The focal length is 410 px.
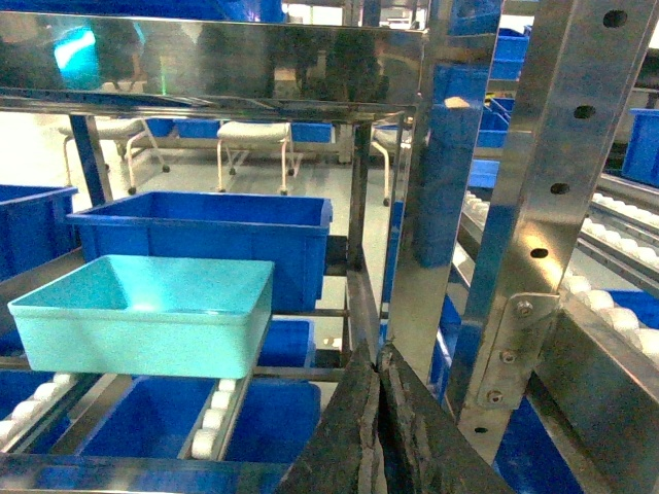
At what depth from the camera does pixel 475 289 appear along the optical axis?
35.2 centimetres

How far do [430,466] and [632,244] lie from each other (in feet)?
2.115

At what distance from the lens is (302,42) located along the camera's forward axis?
21.6 cm

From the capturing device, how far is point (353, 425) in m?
0.071

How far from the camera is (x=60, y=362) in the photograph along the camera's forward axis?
554 mm

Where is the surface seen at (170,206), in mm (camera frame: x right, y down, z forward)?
(-438, -129, 1081)

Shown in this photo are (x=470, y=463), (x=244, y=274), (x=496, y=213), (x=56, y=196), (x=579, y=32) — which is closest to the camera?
(x=470, y=463)

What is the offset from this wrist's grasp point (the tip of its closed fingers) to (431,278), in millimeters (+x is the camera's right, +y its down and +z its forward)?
(56, -7, 185)

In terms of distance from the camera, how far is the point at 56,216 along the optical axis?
101.2 cm

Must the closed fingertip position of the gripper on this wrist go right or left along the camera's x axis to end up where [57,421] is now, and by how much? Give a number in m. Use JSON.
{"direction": "left", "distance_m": 0.377}

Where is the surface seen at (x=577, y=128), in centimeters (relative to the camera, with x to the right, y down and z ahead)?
(14.6, -7.8, 25.2)

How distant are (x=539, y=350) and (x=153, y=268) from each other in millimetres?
649

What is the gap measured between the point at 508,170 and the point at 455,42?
110mm

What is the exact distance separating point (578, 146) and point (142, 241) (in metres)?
0.723

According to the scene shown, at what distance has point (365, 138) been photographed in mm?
944

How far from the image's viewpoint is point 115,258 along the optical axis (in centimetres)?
75.1

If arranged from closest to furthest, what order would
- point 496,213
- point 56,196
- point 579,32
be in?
point 579,32 < point 496,213 < point 56,196

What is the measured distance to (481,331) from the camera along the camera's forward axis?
33.9 centimetres

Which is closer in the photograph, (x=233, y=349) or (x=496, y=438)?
(x=496, y=438)

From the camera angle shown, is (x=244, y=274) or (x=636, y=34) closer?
(x=636, y=34)

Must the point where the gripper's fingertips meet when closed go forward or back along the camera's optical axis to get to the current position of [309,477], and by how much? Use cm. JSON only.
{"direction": "back", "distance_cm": 4.1}

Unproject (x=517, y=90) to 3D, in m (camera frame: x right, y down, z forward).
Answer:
(0.120, -0.111, 0.275)

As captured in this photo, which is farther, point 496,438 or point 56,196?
point 56,196

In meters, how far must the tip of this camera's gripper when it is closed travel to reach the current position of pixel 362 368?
0.017

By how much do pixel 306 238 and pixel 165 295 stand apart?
0.930ft

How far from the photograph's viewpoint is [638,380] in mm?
236

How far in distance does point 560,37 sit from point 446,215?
116 millimetres
